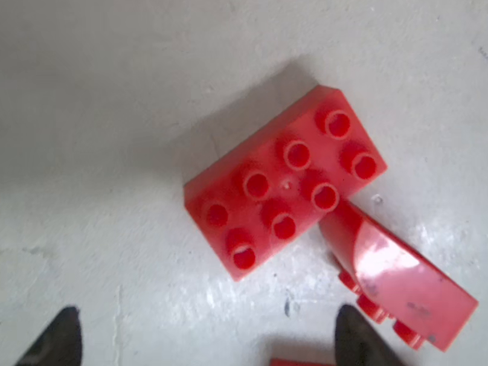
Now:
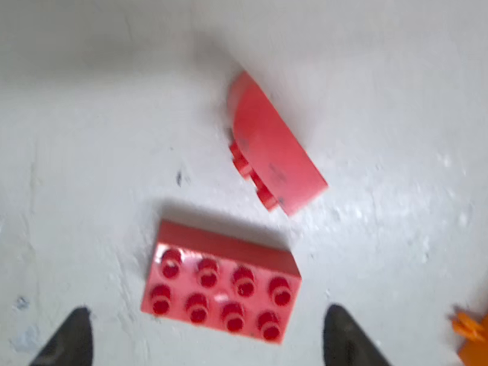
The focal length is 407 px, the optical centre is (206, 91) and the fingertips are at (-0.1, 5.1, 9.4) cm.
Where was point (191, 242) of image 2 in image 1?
out of view
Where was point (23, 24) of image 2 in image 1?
[97, 160]
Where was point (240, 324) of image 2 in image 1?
out of view
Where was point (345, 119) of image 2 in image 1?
[464, 214]
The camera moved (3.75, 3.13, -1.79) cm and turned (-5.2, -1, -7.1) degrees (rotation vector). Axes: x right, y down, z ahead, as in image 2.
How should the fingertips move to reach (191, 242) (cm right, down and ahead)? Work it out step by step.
Match in image 1: out of view, so can't triangulate
Depth by eye ≈ 17.6 cm
Right of the camera ≈ -0.7 cm
Down from the camera ≈ 6.1 cm
From the fingertips = (right, down, depth) − fingertips = (-0.7, 6.1, 17.6) − (-0.1, 5.1, 9.4) = (-0.6, 1.0, 8.2) cm
Between the fingers? no
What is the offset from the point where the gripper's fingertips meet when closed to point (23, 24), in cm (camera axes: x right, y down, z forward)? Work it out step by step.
Match in image 1: (97, 160)
Lens distortion: small, but non-square pixels can throw off triangulation
Depth by eye ≈ 17.0 cm
Right of the camera ≈ -7.6 cm
Down from the camera ≈ -2.6 cm
From the fingertips = (right, down, depth) − fingertips = (-7.6, -2.6, 17.0) − (-0.1, 5.1, 9.4) = (-7.5, -7.7, 7.6) cm
Between the fingers? no
